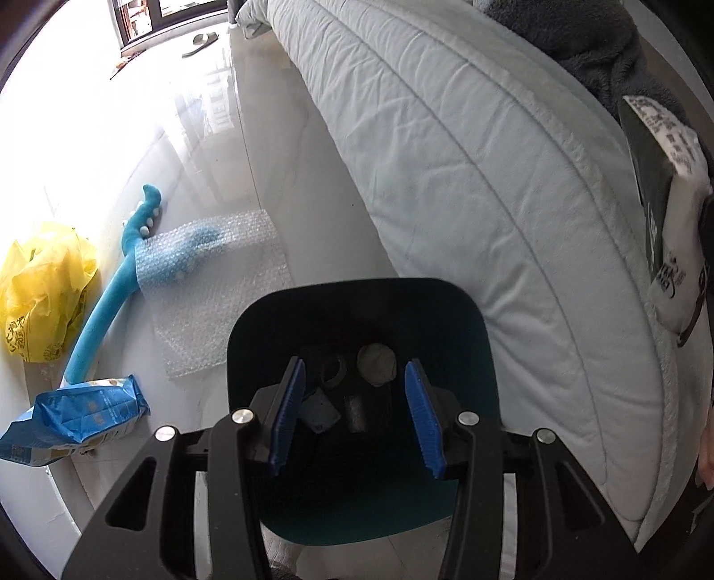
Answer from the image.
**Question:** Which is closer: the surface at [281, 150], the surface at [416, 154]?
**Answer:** surface at [416, 154]

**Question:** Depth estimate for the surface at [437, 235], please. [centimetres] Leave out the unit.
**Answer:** 23.3

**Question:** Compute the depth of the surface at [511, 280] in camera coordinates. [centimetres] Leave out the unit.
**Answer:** 17.3

